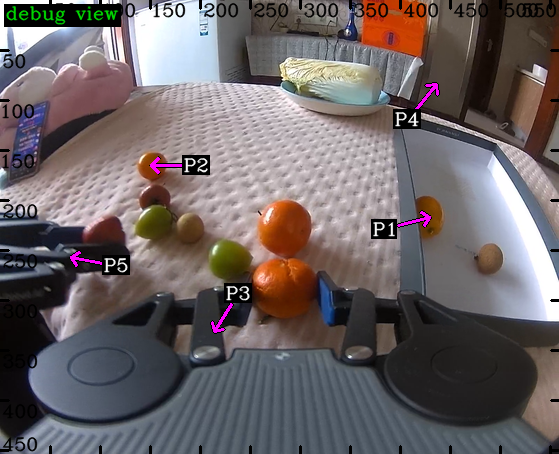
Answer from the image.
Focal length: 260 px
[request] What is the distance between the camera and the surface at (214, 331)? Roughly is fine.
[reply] I'd estimate 66 millimeters.
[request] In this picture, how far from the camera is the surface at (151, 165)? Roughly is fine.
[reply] The depth is 250 millimeters.
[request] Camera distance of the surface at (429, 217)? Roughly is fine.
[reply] About 184 millimeters.
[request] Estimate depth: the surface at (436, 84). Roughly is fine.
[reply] Depth: 1596 millimeters.
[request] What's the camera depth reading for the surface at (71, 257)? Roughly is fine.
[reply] 108 millimeters or so.
